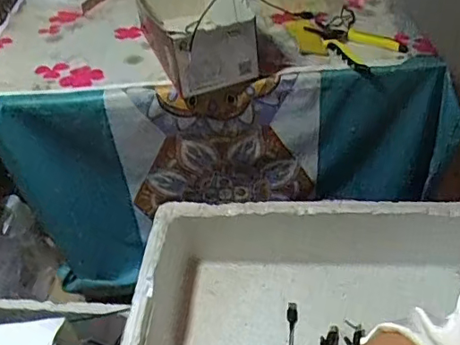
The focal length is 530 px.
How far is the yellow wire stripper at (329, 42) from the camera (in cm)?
86.7
